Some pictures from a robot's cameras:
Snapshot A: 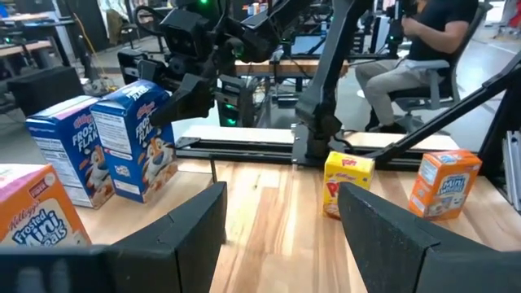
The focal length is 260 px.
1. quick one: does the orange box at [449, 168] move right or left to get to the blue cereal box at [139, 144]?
left
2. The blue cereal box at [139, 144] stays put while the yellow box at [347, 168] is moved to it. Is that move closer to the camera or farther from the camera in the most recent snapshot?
closer
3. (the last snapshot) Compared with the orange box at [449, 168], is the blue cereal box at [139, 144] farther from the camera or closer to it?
closer
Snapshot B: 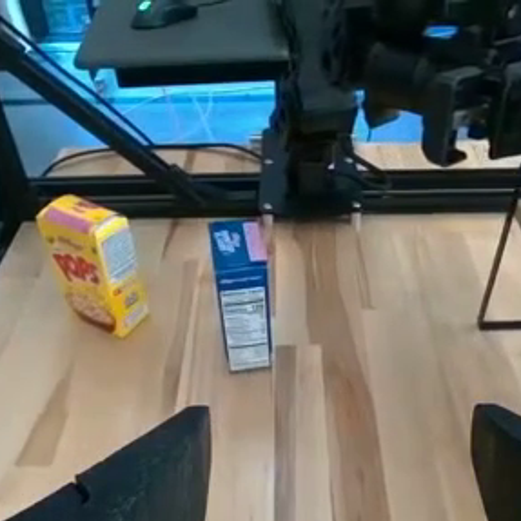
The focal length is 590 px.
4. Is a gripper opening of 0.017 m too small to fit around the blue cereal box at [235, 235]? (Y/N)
Y
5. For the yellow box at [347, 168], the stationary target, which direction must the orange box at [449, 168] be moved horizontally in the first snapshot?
left
